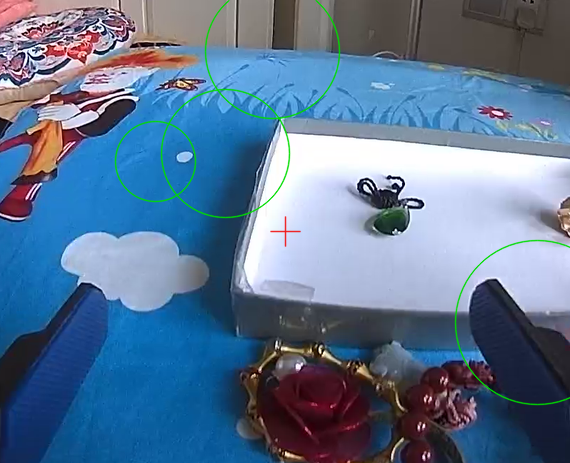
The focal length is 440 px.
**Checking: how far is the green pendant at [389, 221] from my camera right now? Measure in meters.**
0.259 metres

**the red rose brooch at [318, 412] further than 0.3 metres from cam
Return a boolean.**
false

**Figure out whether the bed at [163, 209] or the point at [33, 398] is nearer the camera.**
the point at [33, 398]

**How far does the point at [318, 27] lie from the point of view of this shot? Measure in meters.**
0.791 metres

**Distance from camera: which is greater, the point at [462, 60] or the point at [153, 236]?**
the point at [462, 60]

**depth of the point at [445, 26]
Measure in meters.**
0.765 metres

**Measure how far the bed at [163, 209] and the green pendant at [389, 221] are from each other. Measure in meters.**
0.142 metres

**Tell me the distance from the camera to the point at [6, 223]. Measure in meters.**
0.254 metres

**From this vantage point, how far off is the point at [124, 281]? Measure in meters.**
0.227 metres

